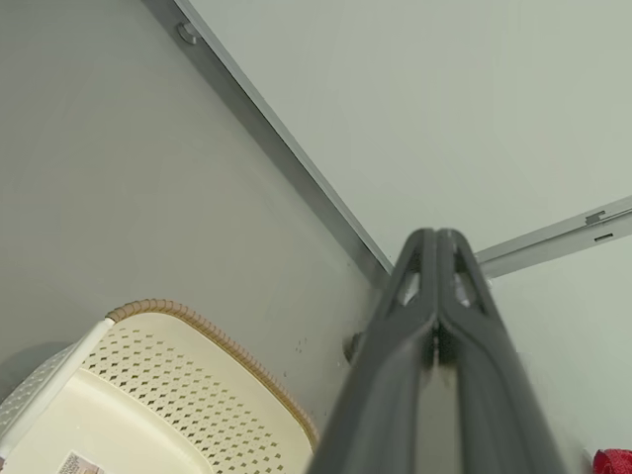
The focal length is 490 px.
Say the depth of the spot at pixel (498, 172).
around 78.1 centimeters
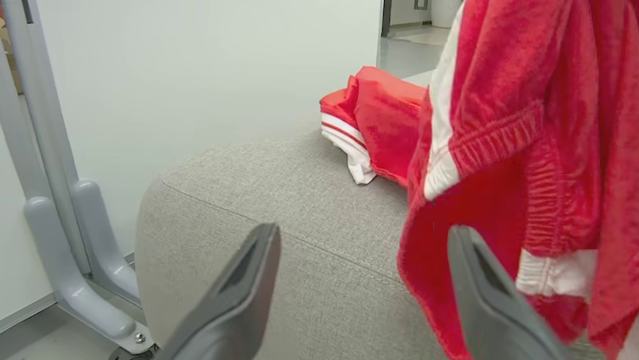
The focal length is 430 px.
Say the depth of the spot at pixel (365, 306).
around 31.9 centimeters
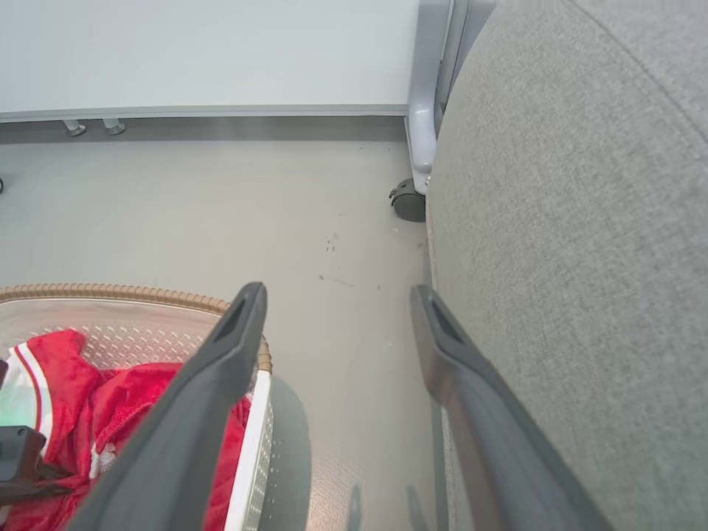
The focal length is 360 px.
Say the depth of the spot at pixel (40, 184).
around 59.7 centimeters
